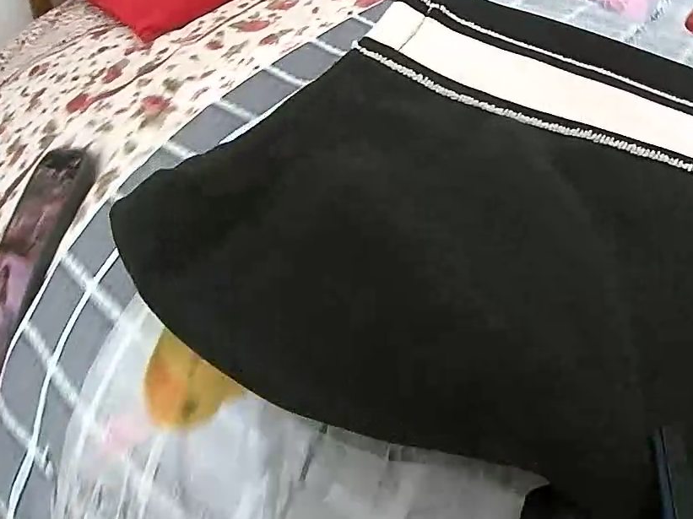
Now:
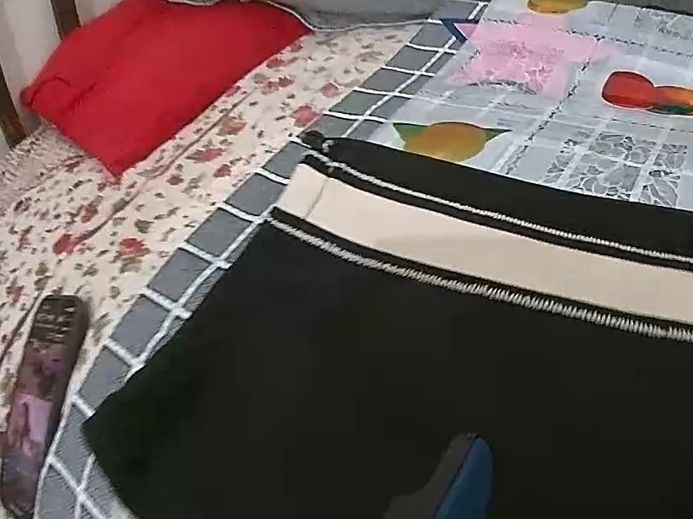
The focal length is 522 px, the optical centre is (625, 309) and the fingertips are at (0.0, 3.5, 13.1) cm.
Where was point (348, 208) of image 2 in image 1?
[445, 47]
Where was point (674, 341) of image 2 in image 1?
out of view
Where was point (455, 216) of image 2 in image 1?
[560, 67]
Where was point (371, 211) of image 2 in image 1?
[470, 53]
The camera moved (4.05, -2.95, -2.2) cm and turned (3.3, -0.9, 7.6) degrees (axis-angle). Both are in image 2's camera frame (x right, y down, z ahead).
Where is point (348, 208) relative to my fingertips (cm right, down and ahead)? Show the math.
Match in image 1: (445, 47)
Lens distortion: too large to triangulate
Depth ≈ 22.6 cm
Right of the camera ≈ -13.6 cm
Down from the camera ≈ -5.0 cm
Offset = (right, down, depth) − fingertips = (-13.6, -5.0, 22.6) − (0.0, 3.5, 13.1) = (-13.6, -8.5, 9.5) cm
If I closed now, would that point be between the fingertips? no
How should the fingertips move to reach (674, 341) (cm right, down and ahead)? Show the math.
Match in image 1: out of view, so can't triangulate
Depth ≈ 21.4 cm
Right of the camera = (x − centre x) × depth ÷ focal length = (674 − 625) × 21.4 ÷ 522 = 2.0 cm
Down from the camera = (y − centre y) × depth ÷ focal length = (341 − 309) × 21.4 ÷ 522 = 1.3 cm
Offset = (right, down, depth) − fingertips = (2.0, 1.3, 21.4) − (0.0, 3.5, 13.1) = (2.0, -2.2, 8.3) cm
If I closed now, would that point be between the fingertips? no
